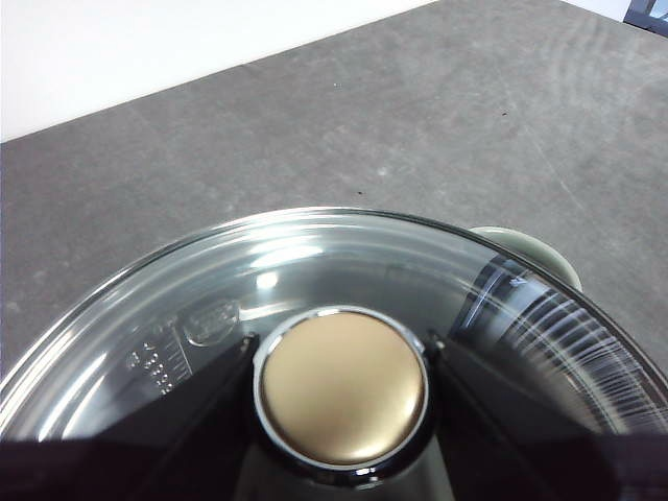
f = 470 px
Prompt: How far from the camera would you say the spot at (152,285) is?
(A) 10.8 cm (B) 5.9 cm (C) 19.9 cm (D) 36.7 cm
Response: (C) 19.9 cm

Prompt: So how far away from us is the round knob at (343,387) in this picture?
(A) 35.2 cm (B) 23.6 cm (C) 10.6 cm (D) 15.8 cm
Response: (C) 10.6 cm

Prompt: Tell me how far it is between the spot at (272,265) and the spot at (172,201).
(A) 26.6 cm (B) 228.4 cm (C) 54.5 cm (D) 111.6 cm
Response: (A) 26.6 cm

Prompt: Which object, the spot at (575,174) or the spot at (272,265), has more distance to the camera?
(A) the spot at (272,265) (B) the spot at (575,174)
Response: (B) the spot at (575,174)

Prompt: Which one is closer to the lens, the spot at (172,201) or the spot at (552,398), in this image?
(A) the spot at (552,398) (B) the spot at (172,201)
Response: (A) the spot at (552,398)

